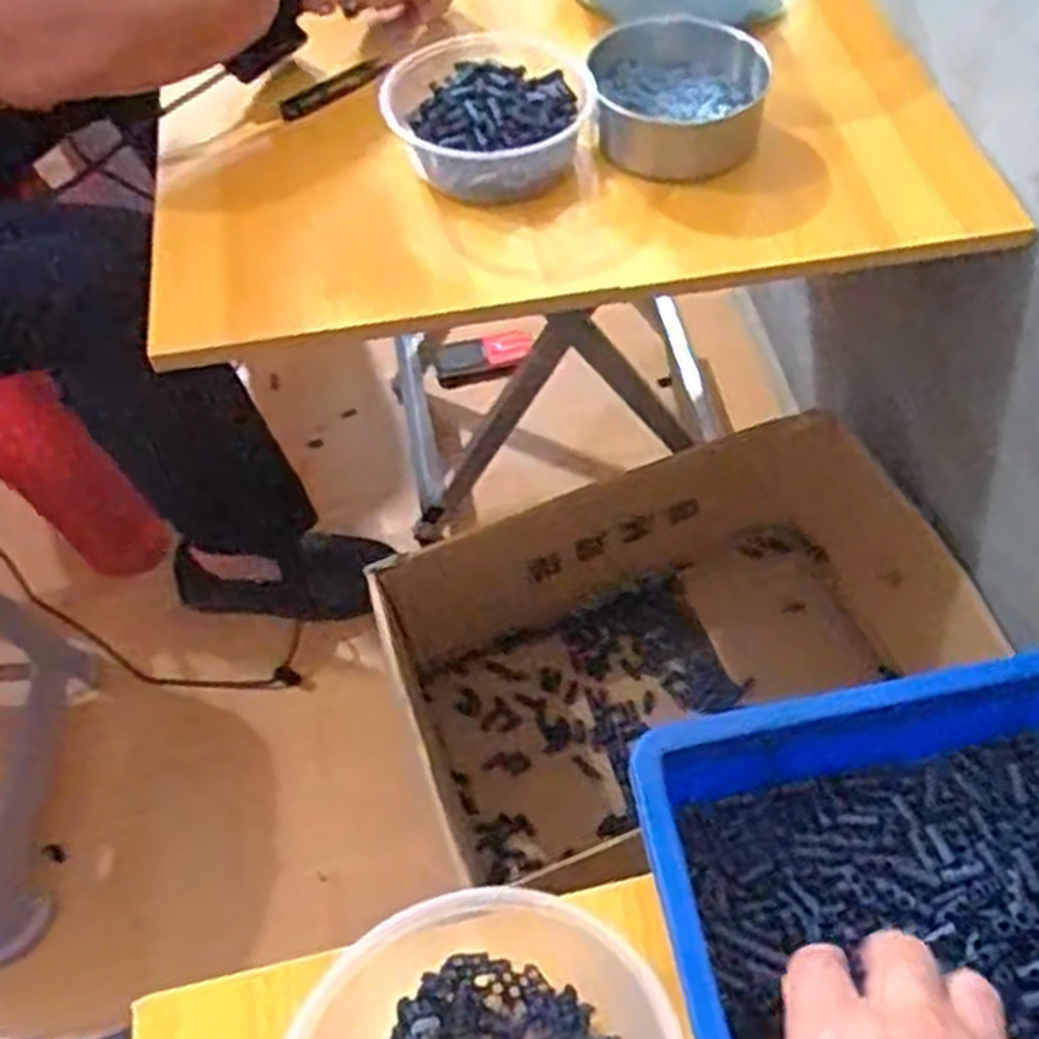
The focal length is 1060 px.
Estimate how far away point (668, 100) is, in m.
0.755
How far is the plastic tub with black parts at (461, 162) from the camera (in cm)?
76.5
